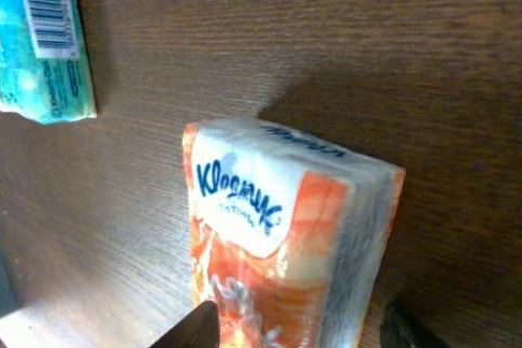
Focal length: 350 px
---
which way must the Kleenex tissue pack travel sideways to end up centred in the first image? right
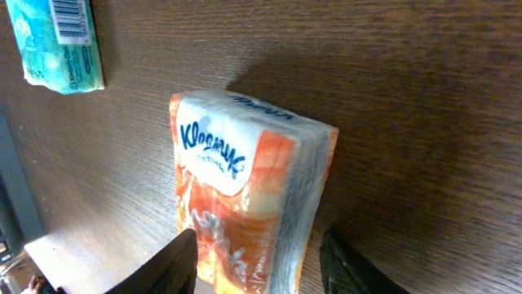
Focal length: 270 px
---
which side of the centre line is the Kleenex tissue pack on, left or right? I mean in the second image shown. left
